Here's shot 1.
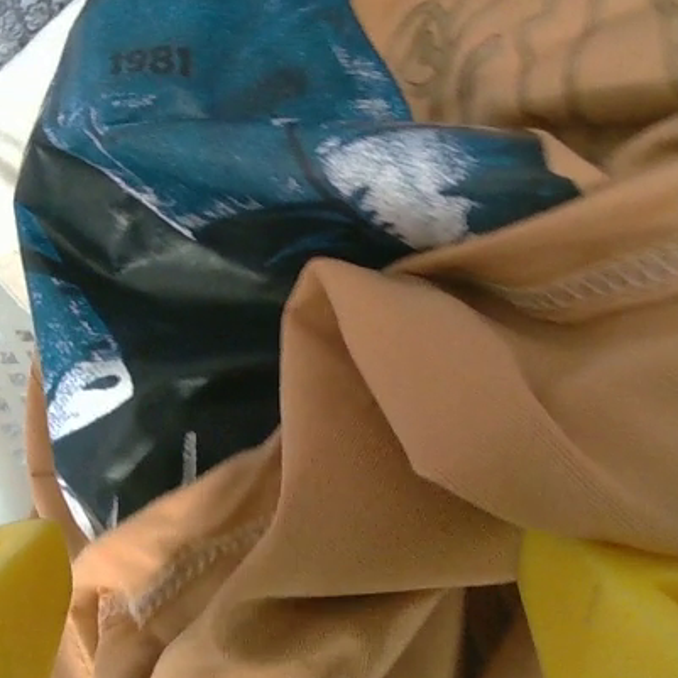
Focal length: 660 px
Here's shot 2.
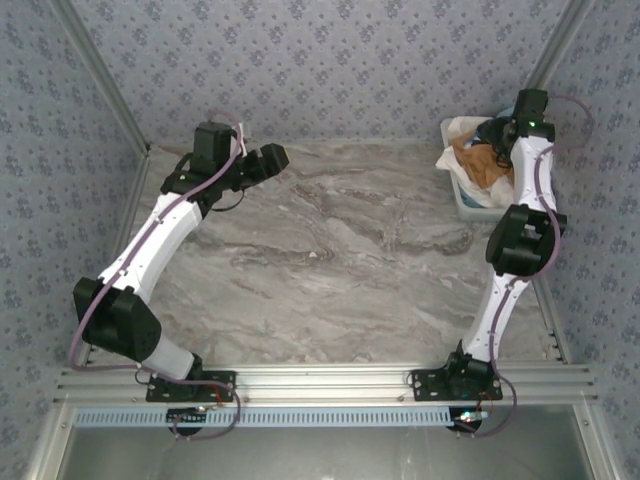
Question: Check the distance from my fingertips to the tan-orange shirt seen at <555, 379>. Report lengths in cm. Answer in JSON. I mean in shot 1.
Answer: {"answer_cm": 4.3}

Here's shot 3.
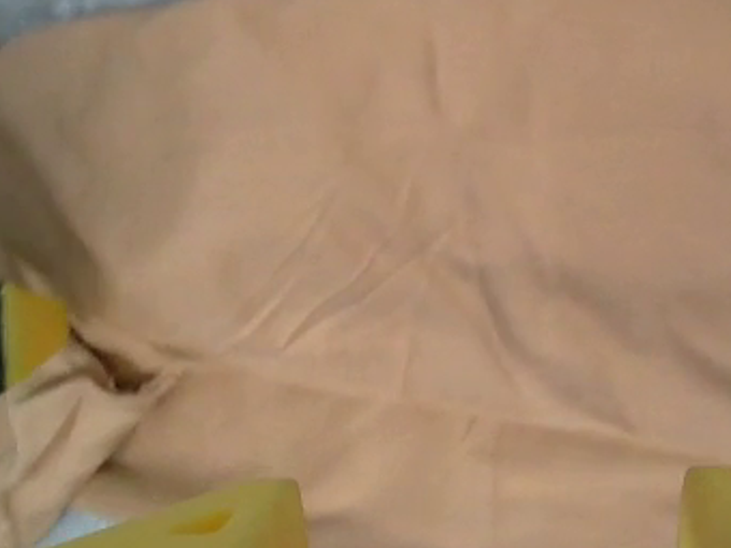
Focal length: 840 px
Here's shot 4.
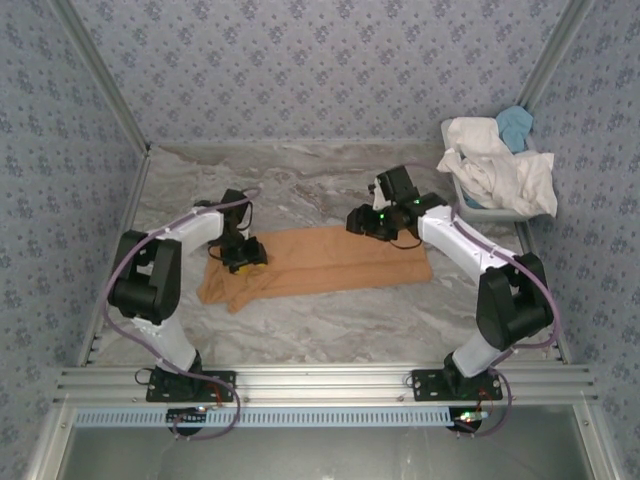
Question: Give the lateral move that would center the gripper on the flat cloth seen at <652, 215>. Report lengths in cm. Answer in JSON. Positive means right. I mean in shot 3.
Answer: {"right_cm": 4.2}

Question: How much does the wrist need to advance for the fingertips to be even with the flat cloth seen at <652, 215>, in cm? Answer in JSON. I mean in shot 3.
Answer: {"answer_cm": 11.8}

